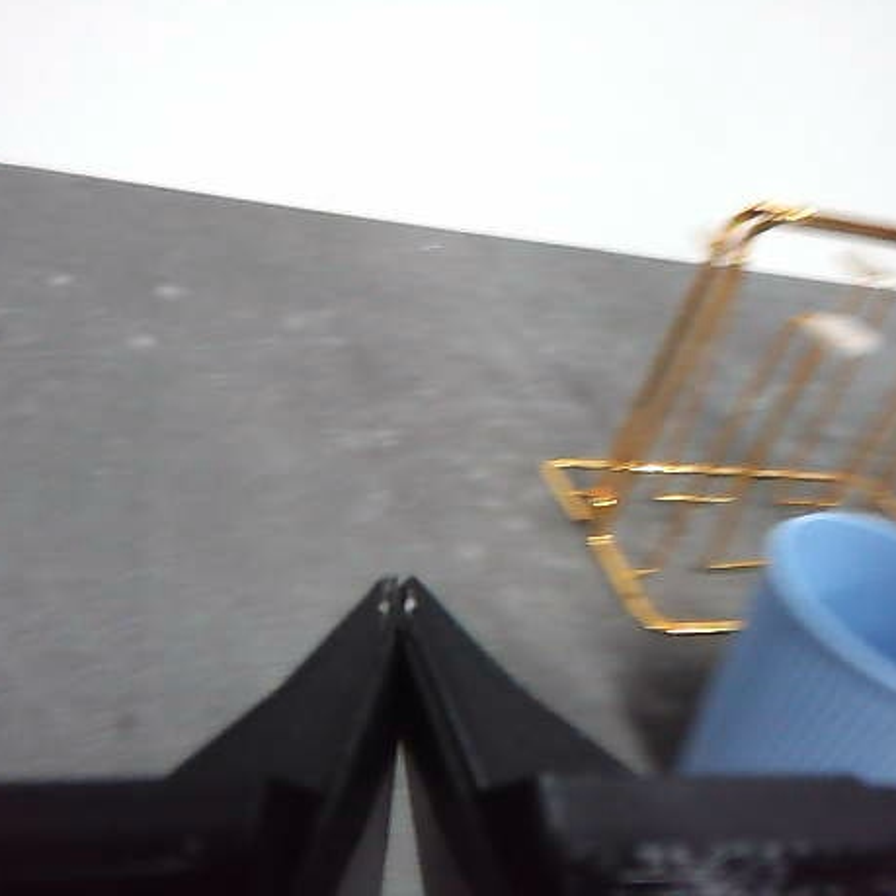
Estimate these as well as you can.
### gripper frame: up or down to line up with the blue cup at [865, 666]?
down

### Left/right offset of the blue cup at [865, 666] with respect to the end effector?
right by 0.124 metres

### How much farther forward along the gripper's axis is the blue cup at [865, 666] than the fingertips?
0.084 metres

